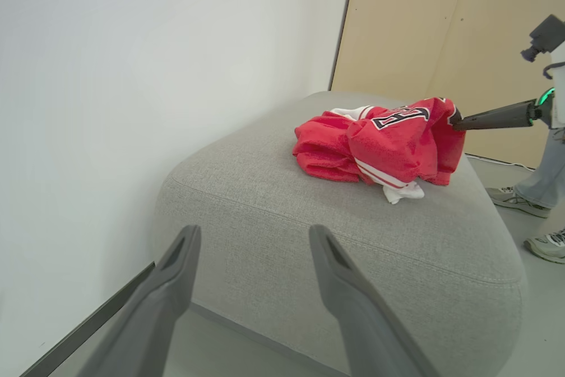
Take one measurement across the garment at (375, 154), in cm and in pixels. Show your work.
Real size ≈ 22.6 cm
Opposite edges: (298, 163), (462, 145)
Apparent size = √((462 - 298)² + (163 - 145)²) = 165 px
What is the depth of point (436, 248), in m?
0.31
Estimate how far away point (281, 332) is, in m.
0.40
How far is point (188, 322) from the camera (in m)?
0.56
